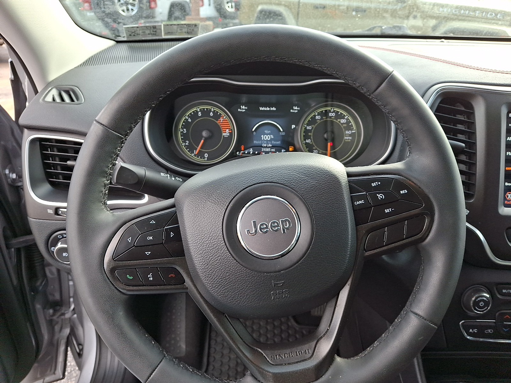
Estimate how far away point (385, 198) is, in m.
0.368
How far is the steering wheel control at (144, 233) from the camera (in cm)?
36.1
